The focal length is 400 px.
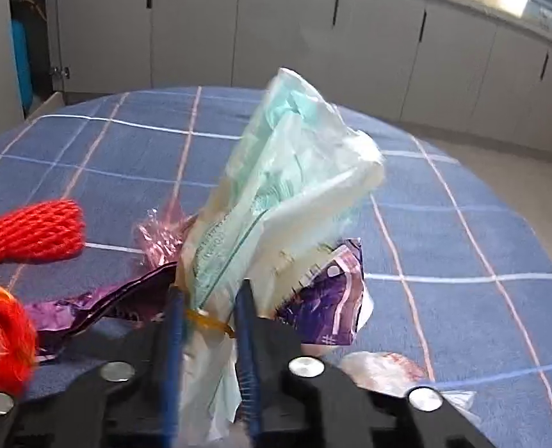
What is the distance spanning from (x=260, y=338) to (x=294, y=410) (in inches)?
0.93

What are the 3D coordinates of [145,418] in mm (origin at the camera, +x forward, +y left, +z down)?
(66, 23, 37)

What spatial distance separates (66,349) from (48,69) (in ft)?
6.251

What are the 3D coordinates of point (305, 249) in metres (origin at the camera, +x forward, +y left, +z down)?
(0.128, -0.010, 0.008)

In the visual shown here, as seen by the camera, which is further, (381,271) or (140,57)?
(140,57)

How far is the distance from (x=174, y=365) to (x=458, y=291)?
0.260m

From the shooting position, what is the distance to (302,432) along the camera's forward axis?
0.068 meters

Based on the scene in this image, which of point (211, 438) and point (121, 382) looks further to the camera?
point (211, 438)

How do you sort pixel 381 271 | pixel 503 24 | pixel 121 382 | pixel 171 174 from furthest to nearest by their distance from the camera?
pixel 503 24
pixel 171 174
pixel 381 271
pixel 121 382

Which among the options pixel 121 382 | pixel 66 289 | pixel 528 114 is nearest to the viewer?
pixel 121 382

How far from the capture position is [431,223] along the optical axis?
1.133 feet

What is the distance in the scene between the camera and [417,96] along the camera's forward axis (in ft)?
6.024

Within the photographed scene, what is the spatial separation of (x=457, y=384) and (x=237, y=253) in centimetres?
18.7

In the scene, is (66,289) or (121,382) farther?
(66,289)

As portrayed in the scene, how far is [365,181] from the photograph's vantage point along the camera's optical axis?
13.0 centimetres

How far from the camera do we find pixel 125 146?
1.207 ft

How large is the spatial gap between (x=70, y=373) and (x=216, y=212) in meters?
0.138

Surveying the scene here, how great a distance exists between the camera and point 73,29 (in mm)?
1489

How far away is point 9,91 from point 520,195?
2.322 metres

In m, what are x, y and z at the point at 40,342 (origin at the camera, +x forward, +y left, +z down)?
(0.176, 0.121, 0.066)

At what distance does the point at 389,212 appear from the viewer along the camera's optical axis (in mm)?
349

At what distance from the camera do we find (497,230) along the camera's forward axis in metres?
0.348

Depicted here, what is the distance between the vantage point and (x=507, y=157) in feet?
6.683
